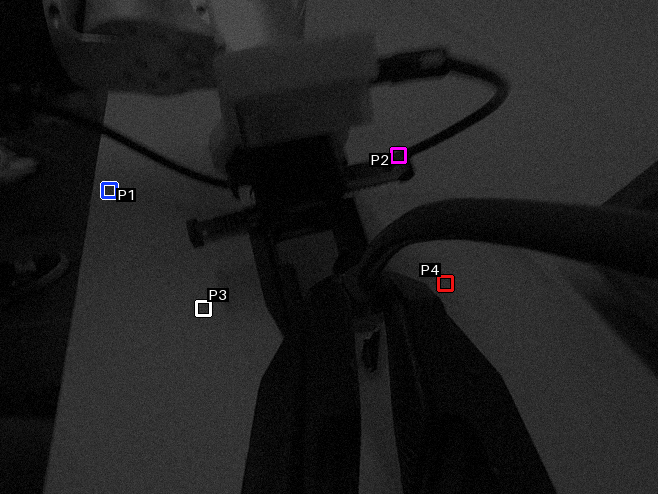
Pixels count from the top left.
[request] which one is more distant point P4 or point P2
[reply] point P4
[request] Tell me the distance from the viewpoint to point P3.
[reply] 208 millimeters
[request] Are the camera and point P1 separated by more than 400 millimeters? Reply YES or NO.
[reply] NO
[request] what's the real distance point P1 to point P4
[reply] 216 millimeters
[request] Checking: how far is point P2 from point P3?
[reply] 119 millimeters
